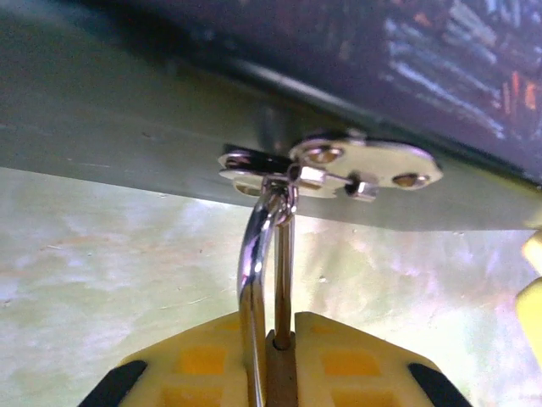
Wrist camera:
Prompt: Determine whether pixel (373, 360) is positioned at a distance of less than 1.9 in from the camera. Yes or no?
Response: No

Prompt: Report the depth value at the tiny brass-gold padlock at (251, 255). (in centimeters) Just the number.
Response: 5.1

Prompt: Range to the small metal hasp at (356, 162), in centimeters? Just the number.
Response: 4.7

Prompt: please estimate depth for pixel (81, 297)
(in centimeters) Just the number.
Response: 9.2

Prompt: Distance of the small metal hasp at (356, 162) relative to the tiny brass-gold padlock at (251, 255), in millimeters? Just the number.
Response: 21

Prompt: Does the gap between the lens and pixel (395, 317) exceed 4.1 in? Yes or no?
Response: Yes

